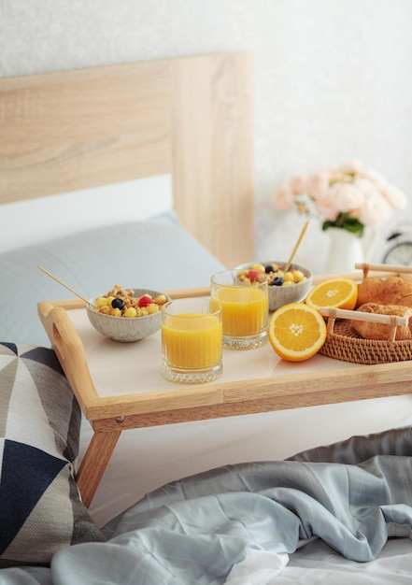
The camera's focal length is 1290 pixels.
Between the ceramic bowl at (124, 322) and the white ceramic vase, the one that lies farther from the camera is the white ceramic vase.
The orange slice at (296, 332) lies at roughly 1.72m from the camera.
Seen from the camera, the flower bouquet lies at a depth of 2.59m.
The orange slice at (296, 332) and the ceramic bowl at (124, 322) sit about 0.23m from each other.
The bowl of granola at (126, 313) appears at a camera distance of 1.76m.
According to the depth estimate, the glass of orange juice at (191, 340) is 1.66m from the camera.
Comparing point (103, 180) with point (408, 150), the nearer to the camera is point (103, 180).
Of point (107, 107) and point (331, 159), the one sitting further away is point (331, 159).
